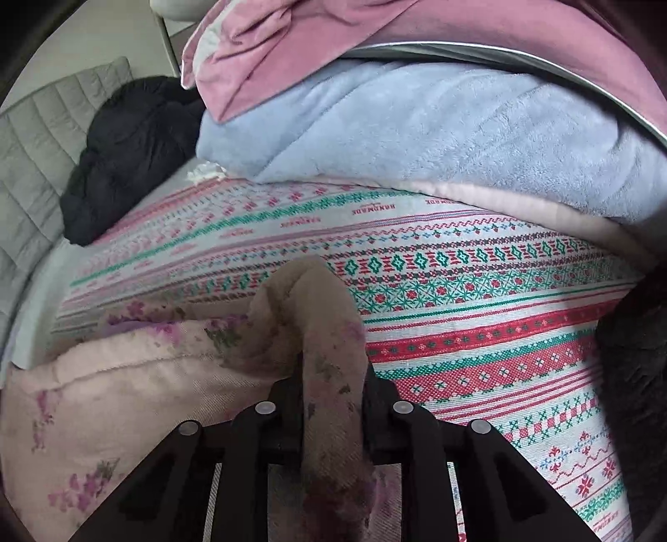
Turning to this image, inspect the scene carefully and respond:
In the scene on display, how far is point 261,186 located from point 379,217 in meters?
0.157

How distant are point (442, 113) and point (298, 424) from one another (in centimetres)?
21.2

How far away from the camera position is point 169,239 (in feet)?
0.870

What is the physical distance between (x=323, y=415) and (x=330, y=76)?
24.0 centimetres

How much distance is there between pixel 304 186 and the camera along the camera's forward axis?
26.4 cm

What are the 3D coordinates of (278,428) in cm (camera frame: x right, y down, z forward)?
(-1.8, 4.4, 7.2)

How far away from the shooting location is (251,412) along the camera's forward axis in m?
0.073

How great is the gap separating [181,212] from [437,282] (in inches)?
12.88

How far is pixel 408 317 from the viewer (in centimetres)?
15.6

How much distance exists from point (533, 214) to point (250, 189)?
30.5cm

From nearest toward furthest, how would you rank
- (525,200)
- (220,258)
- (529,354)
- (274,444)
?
(274,444) → (529,354) → (525,200) → (220,258)

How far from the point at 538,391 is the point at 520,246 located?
0.391 ft

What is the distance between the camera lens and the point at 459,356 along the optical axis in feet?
0.441

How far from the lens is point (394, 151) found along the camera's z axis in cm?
18.4

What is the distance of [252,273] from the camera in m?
0.202

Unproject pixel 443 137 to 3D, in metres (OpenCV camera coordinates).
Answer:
(0.084, -0.117, 0.159)

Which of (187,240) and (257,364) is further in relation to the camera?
(187,240)

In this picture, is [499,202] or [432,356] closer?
[432,356]

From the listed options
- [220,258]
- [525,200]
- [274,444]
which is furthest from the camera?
[220,258]

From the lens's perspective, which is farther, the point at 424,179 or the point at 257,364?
the point at 424,179

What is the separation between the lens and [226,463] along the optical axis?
2.01 inches

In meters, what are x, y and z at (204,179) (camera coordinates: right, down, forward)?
(-0.208, -0.178, 0.348)

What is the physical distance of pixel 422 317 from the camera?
154 millimetres
